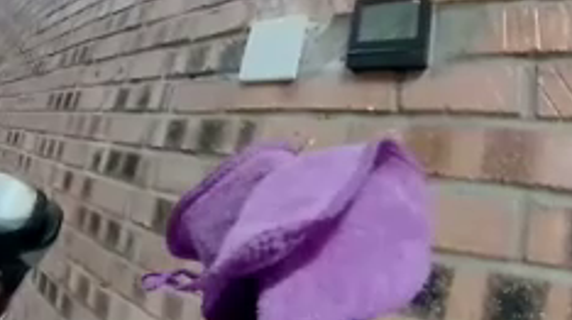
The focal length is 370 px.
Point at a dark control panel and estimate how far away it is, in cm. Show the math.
Position in the image: (389, 28)
Opposite edges: (350, 31), (429, 31)
Span in the image = 429 − 350 = 79 px
Real span ≈ 8.5 cm
Distance from the camera = focal length × real span ÷ span in the image = 370 × 8.5 ÷ 79 = 39.8 cm
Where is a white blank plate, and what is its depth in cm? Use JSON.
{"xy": [275, 50], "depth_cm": 46.8}
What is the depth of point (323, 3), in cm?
45.0
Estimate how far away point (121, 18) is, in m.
0.781
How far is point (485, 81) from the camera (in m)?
0.315
